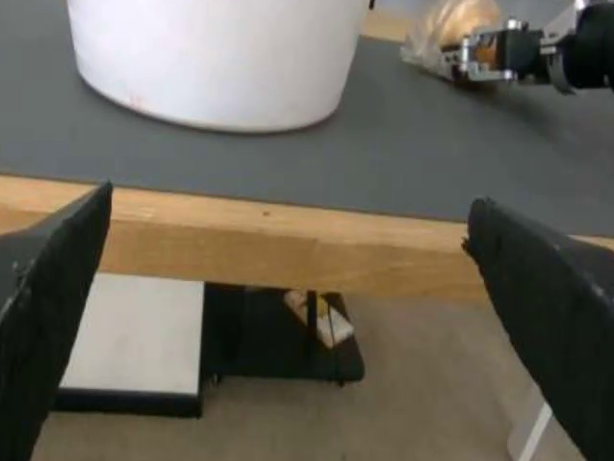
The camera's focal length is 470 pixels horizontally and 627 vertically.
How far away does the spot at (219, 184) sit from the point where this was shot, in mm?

247mm.

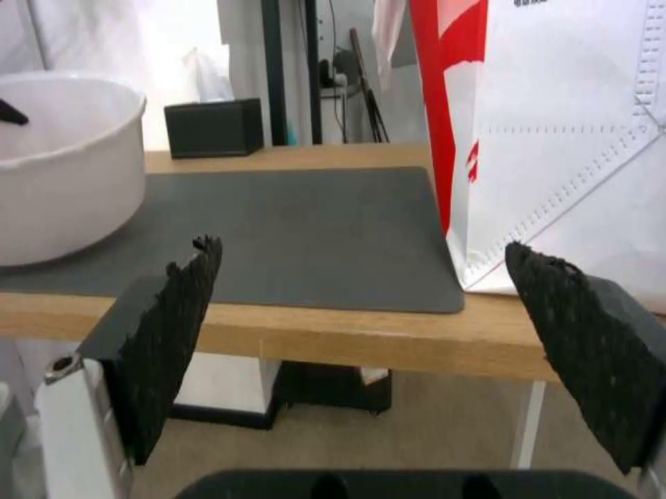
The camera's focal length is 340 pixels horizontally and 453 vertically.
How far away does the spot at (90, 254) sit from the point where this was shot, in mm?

409mm.

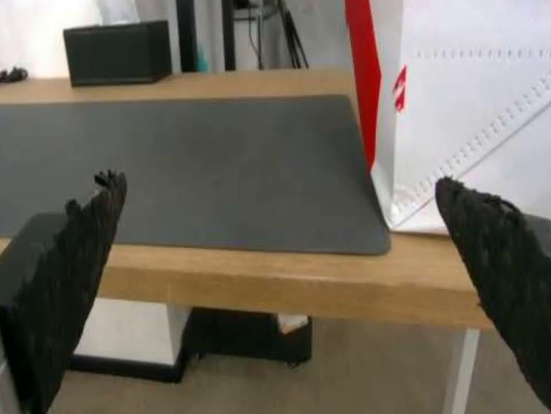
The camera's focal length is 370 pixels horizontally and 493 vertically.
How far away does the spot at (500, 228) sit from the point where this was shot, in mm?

102mm.

